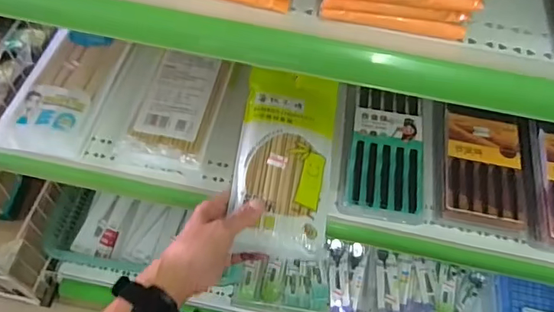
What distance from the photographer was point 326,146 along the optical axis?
2.067 ft

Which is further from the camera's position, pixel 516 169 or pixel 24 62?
pixel 24 62

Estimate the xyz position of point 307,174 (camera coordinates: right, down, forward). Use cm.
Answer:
(3.9, 2.3, 59.2)

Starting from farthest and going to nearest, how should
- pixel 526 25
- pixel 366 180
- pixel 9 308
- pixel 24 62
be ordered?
pixel 9 308 → pixel 24 62 → pixel 366 180 → pixel 526 25

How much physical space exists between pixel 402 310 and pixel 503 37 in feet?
2.32

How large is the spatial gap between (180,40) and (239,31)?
0.11 meters

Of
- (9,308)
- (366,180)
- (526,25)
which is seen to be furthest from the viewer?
(9,308)

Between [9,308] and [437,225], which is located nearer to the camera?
[437,225]

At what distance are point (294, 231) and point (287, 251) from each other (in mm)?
27

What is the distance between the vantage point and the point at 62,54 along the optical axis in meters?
0.74

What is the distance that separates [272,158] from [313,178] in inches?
2.26

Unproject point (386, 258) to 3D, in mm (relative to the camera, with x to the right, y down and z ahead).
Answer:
(237, 220, 1020)

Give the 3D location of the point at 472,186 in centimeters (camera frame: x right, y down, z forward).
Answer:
(27.2, 4.3, 65.8)

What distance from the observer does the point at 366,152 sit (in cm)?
67.6

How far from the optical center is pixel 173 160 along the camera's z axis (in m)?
0.67

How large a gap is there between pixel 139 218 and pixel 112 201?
0.237ft

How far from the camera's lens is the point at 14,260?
2.923 feet

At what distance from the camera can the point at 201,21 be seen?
2.922ft

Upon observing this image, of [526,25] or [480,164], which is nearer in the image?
[526,25]

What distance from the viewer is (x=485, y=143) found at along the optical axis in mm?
695

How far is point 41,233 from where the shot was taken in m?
0.92

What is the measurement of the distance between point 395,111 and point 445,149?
0.09m

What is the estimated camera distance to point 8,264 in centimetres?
87.7
